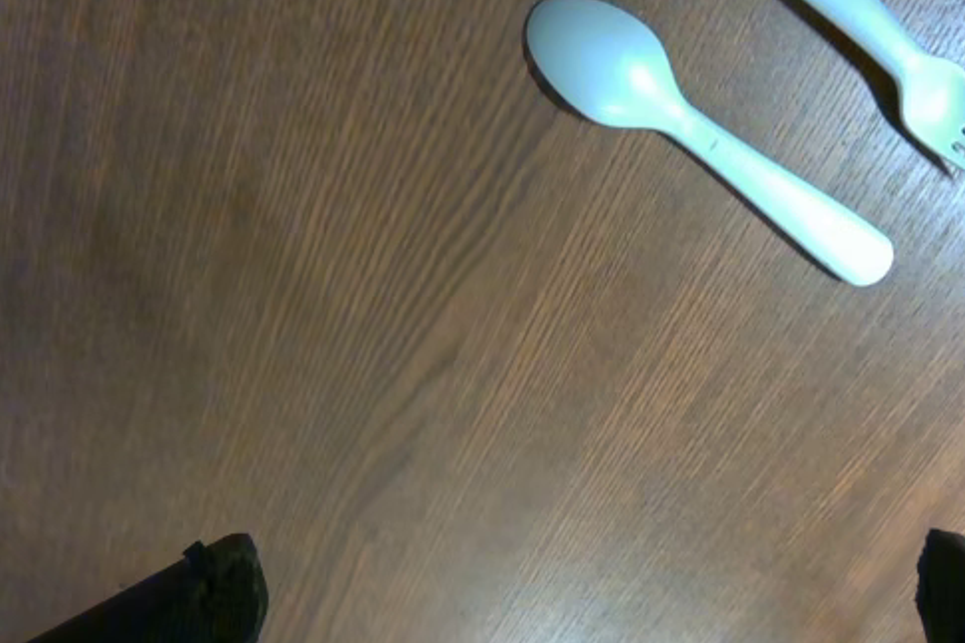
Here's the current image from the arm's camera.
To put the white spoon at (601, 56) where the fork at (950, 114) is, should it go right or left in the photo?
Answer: right
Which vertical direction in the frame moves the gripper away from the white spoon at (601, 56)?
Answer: down
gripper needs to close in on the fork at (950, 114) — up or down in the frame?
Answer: up
